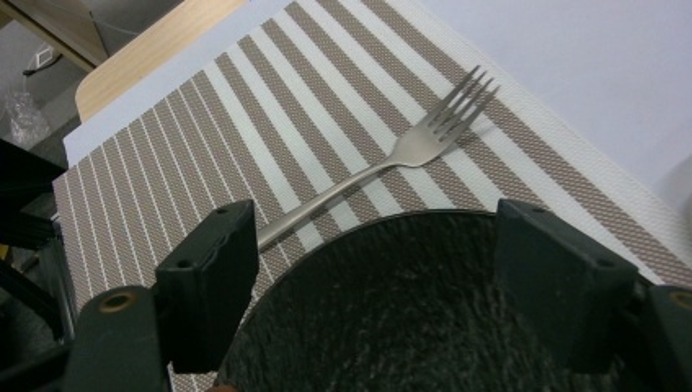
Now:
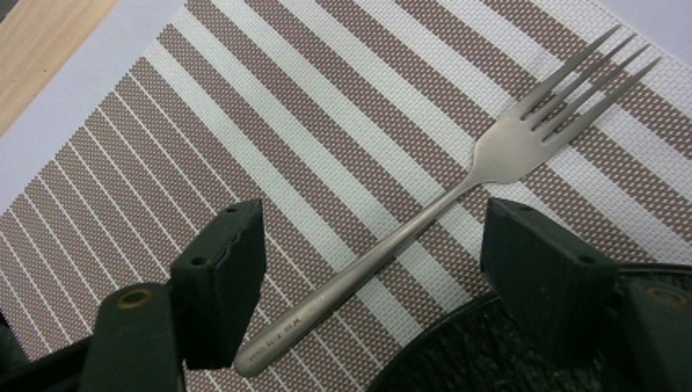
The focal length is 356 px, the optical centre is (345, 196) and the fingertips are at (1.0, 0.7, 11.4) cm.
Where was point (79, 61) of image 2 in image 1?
[162, 69]
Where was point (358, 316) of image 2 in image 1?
[294, 247]
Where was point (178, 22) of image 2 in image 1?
[230, 51]
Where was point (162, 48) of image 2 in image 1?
[216, 66]
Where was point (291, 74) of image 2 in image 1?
[292, 89]
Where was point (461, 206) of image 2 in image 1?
[379, 180]
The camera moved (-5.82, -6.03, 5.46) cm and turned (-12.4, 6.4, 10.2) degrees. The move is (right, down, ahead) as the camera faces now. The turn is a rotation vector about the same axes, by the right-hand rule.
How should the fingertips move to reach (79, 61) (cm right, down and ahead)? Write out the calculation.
Same point in image 1: (162, 69)
Lens distortion: small
Without the rotation = (162, 69) rotated by (12.4, -6.4, -10.2) degrees = (54, 6)
Disparity in y = 6 - 61 = -55 px
Pixels from centre = 6 - 196 = -190 px
Depth = (focal length * move down - pixels from centre * move ahead) / disparity = (356 * (-6.03) - (-190) * 5.46) / (-55) = (-2146.68 - (-1037.4)) / (-55) = -1109.28 / (-55) = 20.2 cm
Right of the camera ~ -15.3 cm
Down from the camera ~ -7.8 cm
From the fingertips = (right, down, depth) - fingertips = (-15.3, -7.8, 20.2) - (1.0, 0.7, 11.4) = (-16.3, -8.5, 8.8) cm
Between the fingers? no
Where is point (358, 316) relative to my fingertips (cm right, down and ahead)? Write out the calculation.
Same point in image 1: (294, 247)
Lens distortion: small
Without the rotation = (294, 247) rotated by (12.4, -6.4, -10.2) degrees = (257, 182)
Disparity in y = 182 - 316 = -134 px
Pixels from centre = 182 - 196 = -14 px
Depth = (focal length * move down - pixels from centre * move ahead) / disparity = (356 * (-6.03) - (-14) * 5.46) / (-134) = (-2146.68 - (-76.44)) / (-134) = -2070.24 / (-134) = 15.4 cm
Right of the camera = (x - centre x) * depth / focal length = (358 - 345) * 15.4 / 356 = 0.6 cm
Down from the camera = (y - centre y) * depth / focal length = (316 - 196) * 15.4 / 356 = 5.2 cm
From the fingertips = (right, down, depth) - fingertips = (0.6, 5.2, 15.4) - (1.0, 0.7, 11.4) = (-0.4, 4.5, 4.0) cm
Between the fingers? no
